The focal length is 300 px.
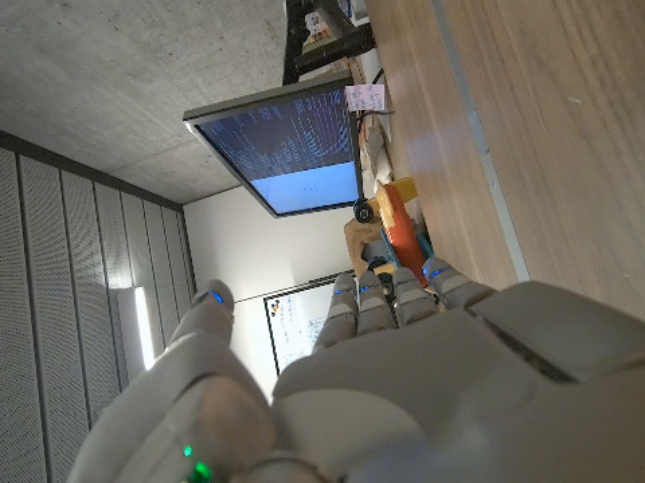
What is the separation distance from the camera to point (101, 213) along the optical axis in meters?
1.70

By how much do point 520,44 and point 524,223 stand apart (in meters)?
0.11

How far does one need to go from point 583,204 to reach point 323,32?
0.83 m

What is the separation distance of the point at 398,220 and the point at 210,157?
1.70 meters

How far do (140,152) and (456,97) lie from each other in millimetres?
1890

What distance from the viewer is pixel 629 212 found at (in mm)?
145

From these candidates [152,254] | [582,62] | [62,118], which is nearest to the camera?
[582,62]

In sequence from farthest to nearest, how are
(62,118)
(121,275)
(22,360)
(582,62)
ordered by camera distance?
(121,275)
(62,118)
(22,360)
(582,62)

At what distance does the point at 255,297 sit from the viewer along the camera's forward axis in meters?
2.35

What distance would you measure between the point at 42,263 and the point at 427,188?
5.535 ft

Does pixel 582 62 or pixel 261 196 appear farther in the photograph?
pixel 261 196

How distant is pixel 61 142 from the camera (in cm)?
144.1

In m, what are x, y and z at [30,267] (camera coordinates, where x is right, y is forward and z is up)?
(-1.307, 1.238, -0.108)

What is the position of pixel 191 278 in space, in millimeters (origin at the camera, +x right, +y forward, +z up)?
(-1124, 2460, -293)

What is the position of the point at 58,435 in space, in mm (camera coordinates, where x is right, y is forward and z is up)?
(-1140, 1173, -770)

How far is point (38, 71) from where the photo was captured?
106.3 centimetres

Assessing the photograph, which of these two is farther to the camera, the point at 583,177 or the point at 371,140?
the point at 371,140

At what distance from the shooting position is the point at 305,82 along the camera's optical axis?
615mm

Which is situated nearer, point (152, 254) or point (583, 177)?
point (583, 177)

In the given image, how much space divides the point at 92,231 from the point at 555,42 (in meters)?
2.03

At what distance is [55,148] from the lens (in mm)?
1465

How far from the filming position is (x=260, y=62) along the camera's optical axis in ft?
4.45

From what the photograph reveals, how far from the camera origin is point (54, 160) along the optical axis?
1483mm
